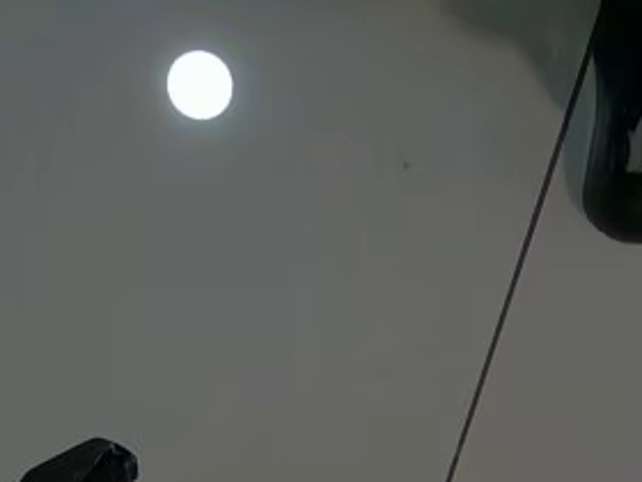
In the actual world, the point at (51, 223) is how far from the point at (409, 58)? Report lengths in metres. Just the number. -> 0.256
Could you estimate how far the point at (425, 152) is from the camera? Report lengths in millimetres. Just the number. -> 577
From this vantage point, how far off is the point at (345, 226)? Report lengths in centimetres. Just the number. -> 59.6
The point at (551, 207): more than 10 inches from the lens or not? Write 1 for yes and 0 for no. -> 1
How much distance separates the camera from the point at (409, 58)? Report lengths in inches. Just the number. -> 22.1
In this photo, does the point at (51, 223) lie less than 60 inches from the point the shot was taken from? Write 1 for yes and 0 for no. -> 1
